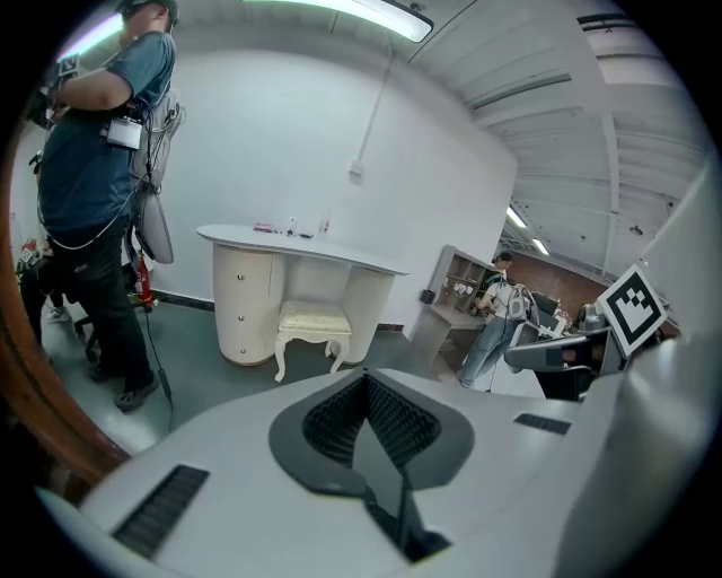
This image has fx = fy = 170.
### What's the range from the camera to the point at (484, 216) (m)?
1.596 m

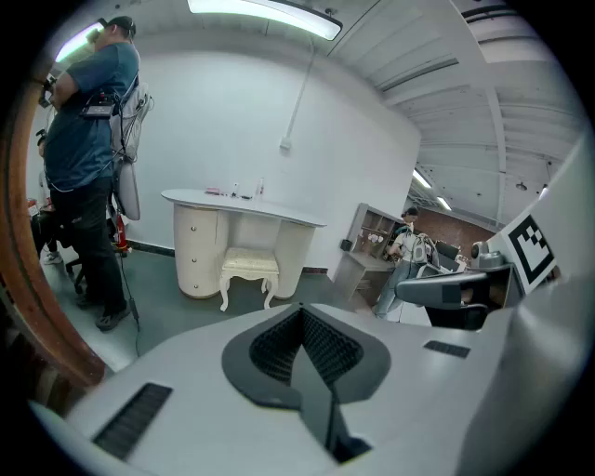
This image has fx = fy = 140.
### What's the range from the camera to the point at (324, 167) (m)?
1.324 m

